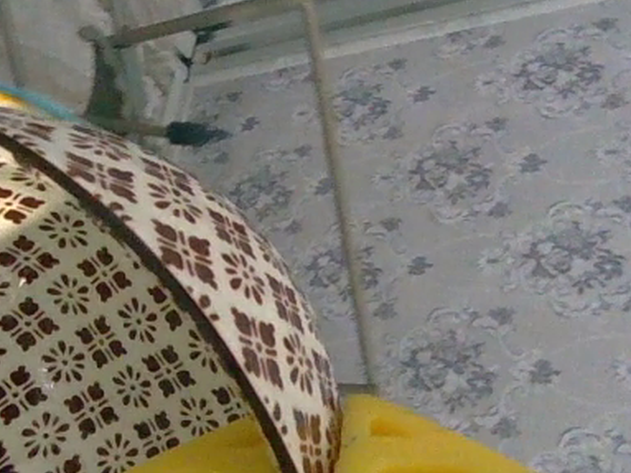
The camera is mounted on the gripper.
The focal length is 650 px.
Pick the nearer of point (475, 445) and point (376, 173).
Point (475, 445) and point (376, 173) differ in depth, and the closer of them is point (475, 445).
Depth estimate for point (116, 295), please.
The distance between the lens and point (116, 295) is 120 mm.
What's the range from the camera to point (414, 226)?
Point (414, 226) sits 377 mm from the camera.
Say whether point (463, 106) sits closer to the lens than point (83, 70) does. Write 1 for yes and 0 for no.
0
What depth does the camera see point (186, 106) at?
Point (186, 106) appears at a camera distance of 466 mm.
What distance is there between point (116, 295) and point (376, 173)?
The direct distance between point (116, 295) and point (376, 173) works out to 296 mm.
